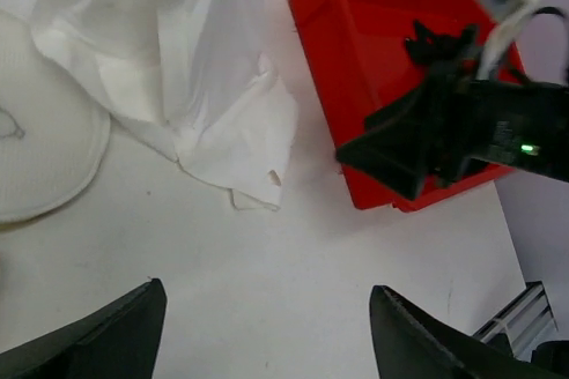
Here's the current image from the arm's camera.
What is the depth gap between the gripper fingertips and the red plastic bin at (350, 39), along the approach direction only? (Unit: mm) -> 351 mm
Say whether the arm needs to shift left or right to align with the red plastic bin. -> right
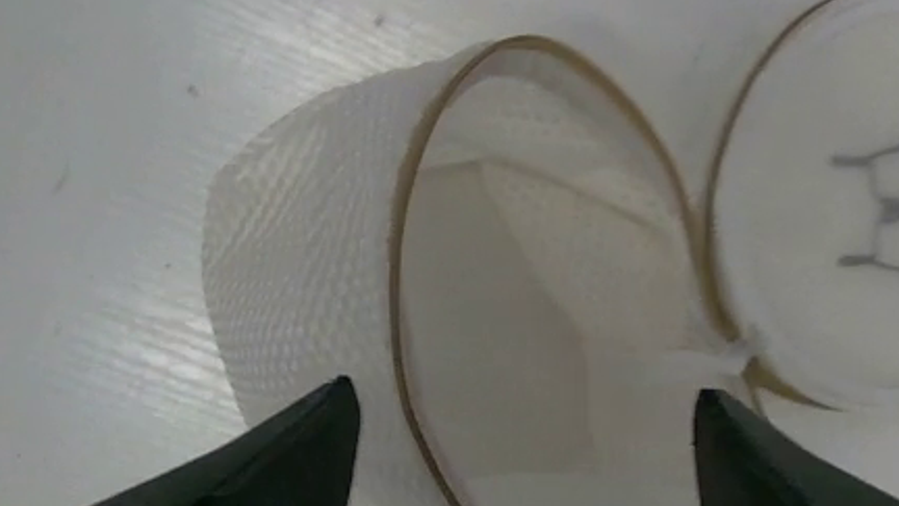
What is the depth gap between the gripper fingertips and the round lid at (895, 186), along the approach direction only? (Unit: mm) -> 156 mm
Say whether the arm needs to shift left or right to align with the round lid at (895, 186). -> right
